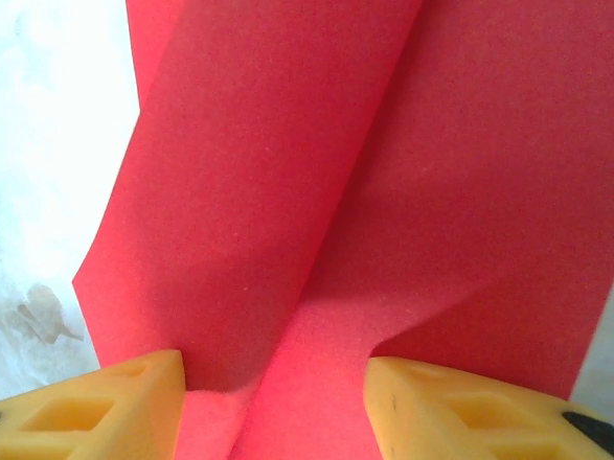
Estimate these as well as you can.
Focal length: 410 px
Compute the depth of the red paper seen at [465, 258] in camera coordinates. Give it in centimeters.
7.1 centimetres.
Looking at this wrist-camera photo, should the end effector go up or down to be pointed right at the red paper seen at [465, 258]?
Up.
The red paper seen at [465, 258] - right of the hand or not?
Yes.
